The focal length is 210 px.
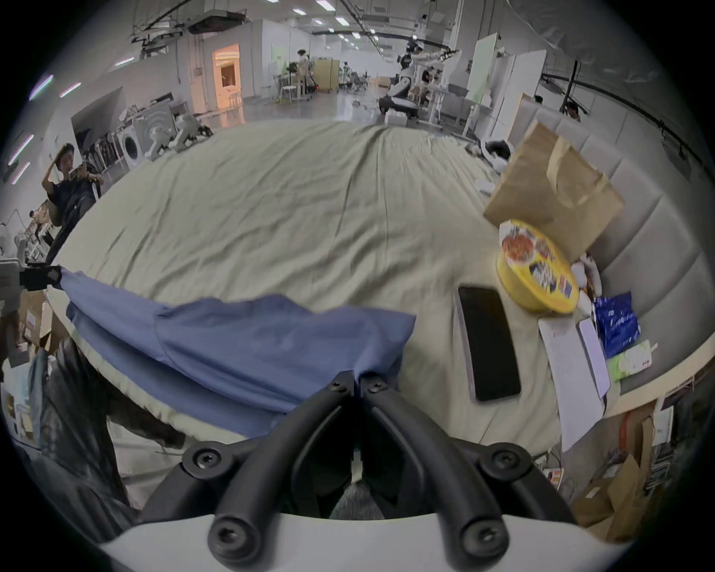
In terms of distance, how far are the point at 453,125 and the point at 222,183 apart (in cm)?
467.9

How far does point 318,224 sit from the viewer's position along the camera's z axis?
32.7cm

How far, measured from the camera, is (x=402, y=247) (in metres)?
0.314

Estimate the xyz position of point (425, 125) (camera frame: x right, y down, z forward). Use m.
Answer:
(1.153, -2.715, 2.787)

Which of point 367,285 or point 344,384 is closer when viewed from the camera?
point 344,384

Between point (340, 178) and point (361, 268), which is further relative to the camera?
point (340, 178)

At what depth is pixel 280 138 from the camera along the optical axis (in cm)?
58.7

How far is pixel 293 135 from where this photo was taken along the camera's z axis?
60.7 centimetres

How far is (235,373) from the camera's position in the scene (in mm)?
169

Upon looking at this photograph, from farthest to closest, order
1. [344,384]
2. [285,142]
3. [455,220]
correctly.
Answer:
[285,142], [455,220], [344,384]

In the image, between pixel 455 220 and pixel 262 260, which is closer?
pixel 262 260

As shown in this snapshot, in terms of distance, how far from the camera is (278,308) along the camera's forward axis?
0.232 metres

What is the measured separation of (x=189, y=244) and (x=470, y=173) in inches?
28.67

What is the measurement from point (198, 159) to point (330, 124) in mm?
545

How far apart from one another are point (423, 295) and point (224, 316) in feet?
0.809

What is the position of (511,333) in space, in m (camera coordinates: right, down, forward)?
(0.214, 0.066, 0.241)

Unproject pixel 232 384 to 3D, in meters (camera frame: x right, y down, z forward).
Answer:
(-0.120, 0.094, 0.167)

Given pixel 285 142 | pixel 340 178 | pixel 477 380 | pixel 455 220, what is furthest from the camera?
pixel 285 142

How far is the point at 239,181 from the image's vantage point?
40.0 cm

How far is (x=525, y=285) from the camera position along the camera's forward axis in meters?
0.235

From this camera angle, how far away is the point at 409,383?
0.205m

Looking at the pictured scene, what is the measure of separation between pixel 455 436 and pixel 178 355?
0.310 m

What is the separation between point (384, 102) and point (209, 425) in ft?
14.387
